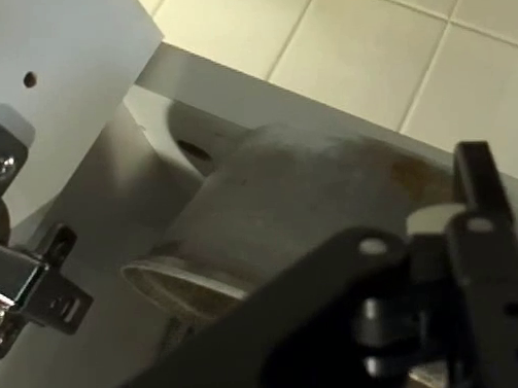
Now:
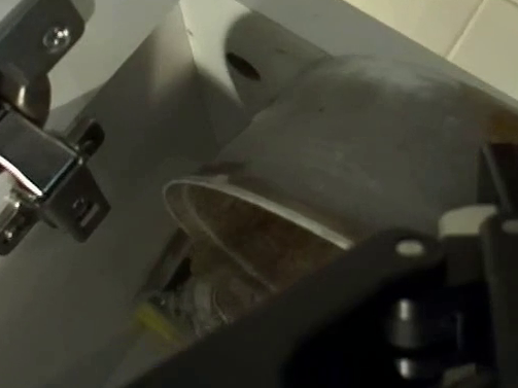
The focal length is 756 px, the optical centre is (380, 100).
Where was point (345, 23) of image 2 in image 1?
[268, 101]
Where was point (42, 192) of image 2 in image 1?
[14, 302]
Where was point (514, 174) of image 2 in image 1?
on the gripper
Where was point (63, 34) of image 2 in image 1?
[8, 162]
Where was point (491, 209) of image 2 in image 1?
on the gripper
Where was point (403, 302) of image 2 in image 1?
on the gripper
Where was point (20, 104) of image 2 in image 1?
out of view
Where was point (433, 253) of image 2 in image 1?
on the gripper
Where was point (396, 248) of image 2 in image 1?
on the gripper
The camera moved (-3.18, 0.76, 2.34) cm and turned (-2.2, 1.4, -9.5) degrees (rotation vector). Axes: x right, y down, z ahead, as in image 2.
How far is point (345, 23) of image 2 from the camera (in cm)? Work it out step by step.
Match in image 1: (268, 101)
Lens distortion: small
Without the rotation = (268, 101) rotated by (2.2, -1.4, 9.5) degrees = (253, 52)
Parallax in x = 253 - 345 = -92 px
Pixels from centre = 253 - 380 = -127 px
Depth = (focal length * move right - pixels from centre * move ahead) / parallax = (756 * (-3.18) - (-127) * 2.34) / (-92) = (-2404.08 - (-297.18)) / (-92) = -2106.9 / (-92) = 22.9 cm
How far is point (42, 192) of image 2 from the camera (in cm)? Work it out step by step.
Match in image 1: (14, 302)
Lens distortion: small
Without the rotation = (14, 302) rotated by (2.2, -1.4, 9.5) degrees = (-32, 209)
Parallax in x = -32 - 42 = -74 px
Pixels from centre = -32 - 380 = -412 px
Depth = (focal length * move right - pixels from centre * move ahead) / parallax = (756 * (-3.18) - (-412) * 2.34) / (-74) = (-2404.08 - (-964.08)) / (-74) = -1440 / (-74) = 19.5 cm
